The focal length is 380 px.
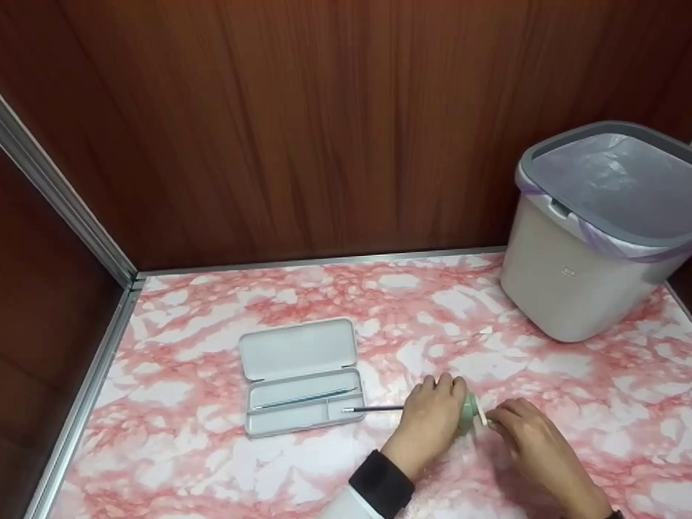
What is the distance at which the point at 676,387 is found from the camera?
621 millimetres

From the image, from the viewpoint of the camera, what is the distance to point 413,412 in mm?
521

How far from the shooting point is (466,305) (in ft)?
2.491

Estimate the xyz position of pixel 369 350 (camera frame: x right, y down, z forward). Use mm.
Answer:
(44, 171, 708)

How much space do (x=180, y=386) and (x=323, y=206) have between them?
1.432 feet

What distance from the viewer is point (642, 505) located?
52.0 cm

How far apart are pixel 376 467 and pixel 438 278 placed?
0.438m

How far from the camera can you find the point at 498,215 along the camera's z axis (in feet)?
2.711

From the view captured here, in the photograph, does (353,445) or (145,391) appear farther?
(145,391)

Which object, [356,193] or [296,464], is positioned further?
[356,193]

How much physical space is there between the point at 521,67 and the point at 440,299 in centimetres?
43.0

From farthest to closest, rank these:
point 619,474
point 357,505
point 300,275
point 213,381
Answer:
point 300,275 → point 213,381 → point 619,474 → point 357,505

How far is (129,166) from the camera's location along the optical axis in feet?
2.302

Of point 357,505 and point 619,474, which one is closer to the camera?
point 357,505

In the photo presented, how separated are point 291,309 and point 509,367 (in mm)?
428

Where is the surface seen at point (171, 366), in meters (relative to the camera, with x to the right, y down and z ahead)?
(-0.327, 0.201, 0.718)

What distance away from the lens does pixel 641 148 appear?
613 mm

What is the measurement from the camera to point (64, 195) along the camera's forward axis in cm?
71.9

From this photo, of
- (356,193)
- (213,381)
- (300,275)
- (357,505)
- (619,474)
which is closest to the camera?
(357,505)

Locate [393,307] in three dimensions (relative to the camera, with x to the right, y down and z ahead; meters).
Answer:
(0.097, 0.097, 0.769)

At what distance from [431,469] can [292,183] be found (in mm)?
551

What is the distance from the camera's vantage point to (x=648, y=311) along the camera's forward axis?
0.718 m

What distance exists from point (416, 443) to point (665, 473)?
39.3cm
